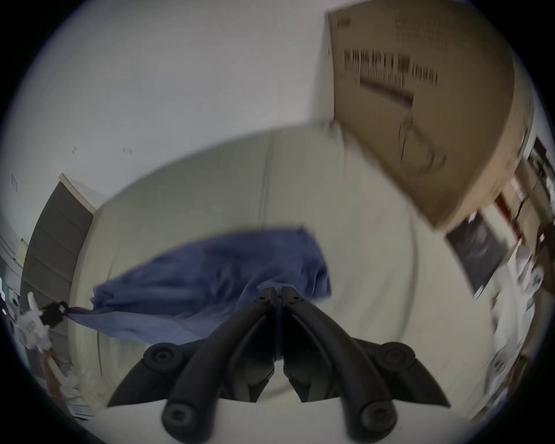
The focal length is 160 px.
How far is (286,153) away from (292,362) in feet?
1.495

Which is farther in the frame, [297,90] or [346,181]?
[297,90]

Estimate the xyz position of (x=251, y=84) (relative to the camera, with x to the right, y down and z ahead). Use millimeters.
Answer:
(-91, -485, 442)

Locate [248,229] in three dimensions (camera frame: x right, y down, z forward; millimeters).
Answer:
(-55, 14, 305)

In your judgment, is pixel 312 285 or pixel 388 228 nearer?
pixel 312 285

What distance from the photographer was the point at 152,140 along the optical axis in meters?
0.500

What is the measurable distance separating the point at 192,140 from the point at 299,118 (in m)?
0.450

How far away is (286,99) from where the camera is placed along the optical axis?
0.510 m

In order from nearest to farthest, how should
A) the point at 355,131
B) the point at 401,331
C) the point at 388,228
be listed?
the point at 401,331, the point at 388,228, the point at 355,131

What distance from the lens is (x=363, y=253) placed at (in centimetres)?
24.7

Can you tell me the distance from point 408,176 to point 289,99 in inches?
19.39

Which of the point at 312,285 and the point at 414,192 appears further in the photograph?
the point at 414,192

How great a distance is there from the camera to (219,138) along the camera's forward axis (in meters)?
0.586

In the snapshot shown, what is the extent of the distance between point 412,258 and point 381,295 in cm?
9.3

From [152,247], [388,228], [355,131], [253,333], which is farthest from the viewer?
[355,131]

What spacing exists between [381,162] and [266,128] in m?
0.447

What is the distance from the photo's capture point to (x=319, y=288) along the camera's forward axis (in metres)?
0.226

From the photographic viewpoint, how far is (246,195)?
0.361 meters

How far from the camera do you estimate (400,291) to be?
19.7 centimetres

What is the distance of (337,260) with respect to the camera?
248 millimetres

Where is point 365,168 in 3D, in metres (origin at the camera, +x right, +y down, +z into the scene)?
(0.223, -0.135, 0.365)

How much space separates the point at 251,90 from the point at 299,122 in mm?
225

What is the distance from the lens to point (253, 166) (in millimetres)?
421
